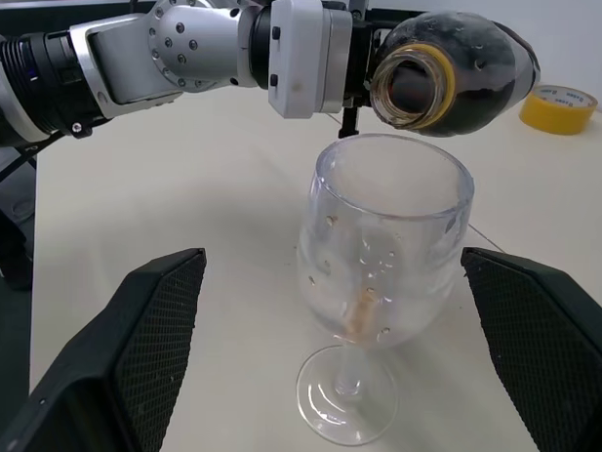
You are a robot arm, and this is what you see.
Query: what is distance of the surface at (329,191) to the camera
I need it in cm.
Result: roughly 15.0 cm
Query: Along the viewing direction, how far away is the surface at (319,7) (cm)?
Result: roughly 17.4 cm
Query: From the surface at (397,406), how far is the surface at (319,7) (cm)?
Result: roughly 24.1 cm
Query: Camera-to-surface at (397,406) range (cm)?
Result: roughly 25.4 cm
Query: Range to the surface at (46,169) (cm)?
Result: roughly 46.5 cm
